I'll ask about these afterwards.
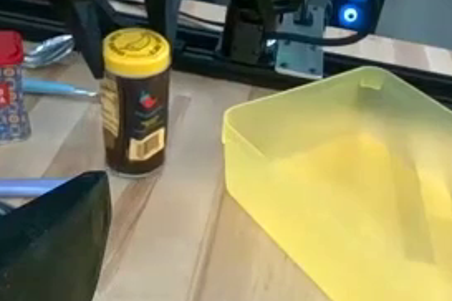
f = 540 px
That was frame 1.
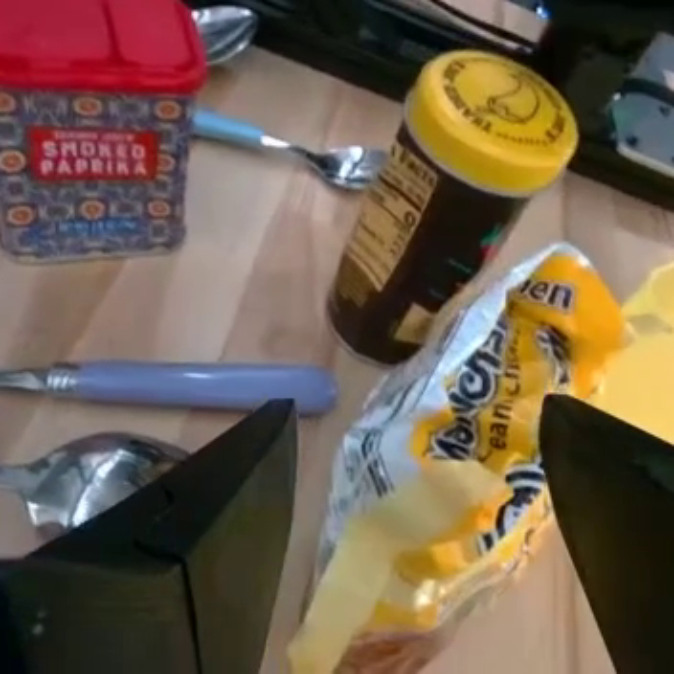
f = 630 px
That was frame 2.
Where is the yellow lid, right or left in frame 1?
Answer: left
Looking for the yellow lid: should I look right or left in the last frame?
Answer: right
